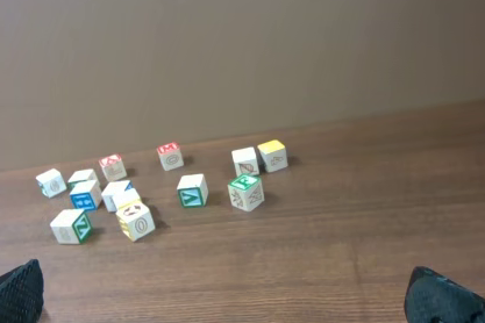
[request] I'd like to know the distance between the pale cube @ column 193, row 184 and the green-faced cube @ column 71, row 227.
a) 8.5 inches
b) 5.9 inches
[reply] b
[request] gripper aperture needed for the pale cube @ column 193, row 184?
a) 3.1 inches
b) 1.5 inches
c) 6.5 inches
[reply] b
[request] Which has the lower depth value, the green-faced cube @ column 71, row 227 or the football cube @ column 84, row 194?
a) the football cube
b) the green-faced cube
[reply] b
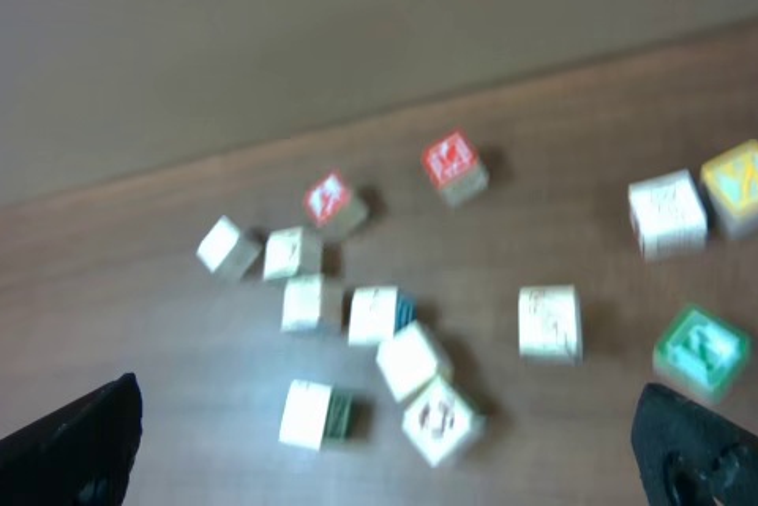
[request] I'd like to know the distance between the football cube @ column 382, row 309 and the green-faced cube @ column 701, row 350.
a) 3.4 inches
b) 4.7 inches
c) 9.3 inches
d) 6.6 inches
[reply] d
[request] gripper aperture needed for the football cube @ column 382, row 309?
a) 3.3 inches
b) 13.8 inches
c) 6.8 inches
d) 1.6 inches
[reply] d
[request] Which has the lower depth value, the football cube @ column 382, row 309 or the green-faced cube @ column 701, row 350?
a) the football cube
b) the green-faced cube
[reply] b
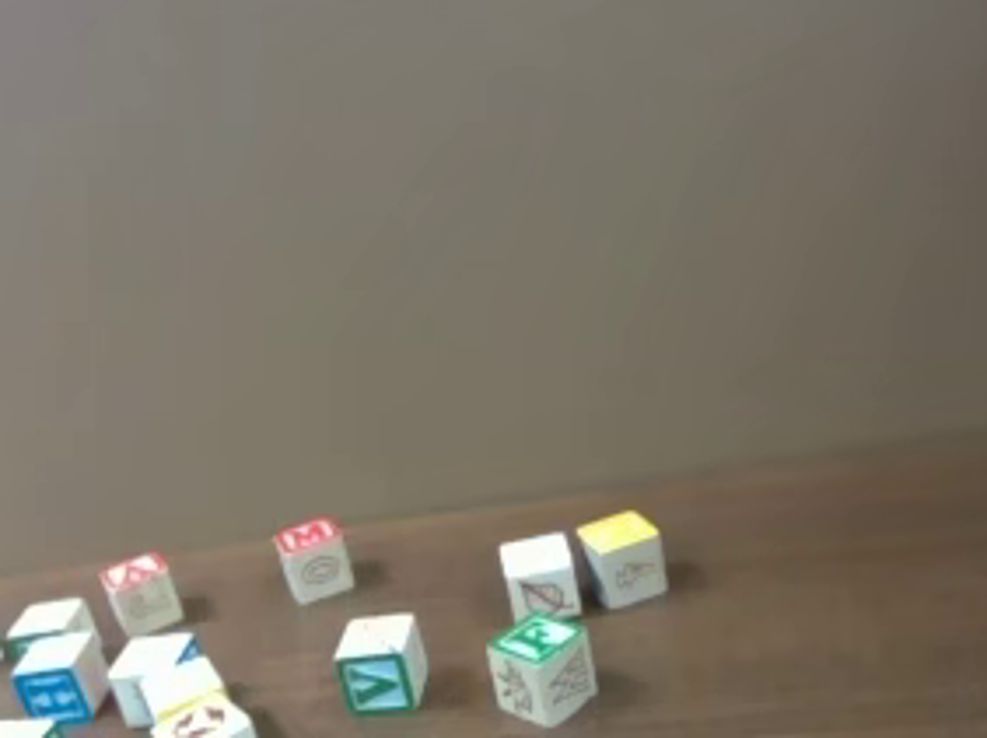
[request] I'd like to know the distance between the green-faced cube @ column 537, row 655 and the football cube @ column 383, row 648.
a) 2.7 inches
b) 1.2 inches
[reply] a
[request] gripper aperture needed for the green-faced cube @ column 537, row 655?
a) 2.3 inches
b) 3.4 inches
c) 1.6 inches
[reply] c
